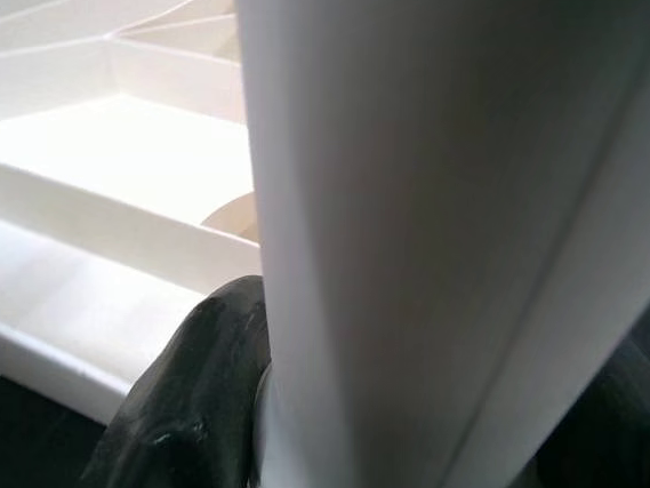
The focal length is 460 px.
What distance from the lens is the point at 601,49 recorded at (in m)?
0.040

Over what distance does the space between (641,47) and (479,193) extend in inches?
0.75

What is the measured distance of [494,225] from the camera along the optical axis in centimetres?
4.9

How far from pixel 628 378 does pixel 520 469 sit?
0.75 inches

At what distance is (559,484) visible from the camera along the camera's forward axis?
6.1 centimetres

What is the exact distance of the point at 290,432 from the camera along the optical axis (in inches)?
2.43

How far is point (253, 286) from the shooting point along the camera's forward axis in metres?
0.075

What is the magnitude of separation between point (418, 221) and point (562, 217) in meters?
0.016

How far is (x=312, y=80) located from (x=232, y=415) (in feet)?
0.144

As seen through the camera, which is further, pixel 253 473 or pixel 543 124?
pixel 253 473

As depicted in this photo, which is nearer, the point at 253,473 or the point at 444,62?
the point at 444,62

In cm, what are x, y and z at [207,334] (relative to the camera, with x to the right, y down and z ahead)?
(-1.7, 1.3, 6.6)

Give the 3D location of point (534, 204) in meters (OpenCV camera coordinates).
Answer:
(0.022, -0.004, 0.048)

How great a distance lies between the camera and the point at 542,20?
1.53 inches

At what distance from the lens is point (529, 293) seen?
0.175ft

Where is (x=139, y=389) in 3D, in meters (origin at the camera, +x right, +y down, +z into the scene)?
(-0.024, 0.019, 0.061)

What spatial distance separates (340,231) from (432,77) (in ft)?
0.062

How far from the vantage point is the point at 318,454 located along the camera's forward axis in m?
0.060

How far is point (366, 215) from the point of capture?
0.050 m

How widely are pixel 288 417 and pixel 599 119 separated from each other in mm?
51
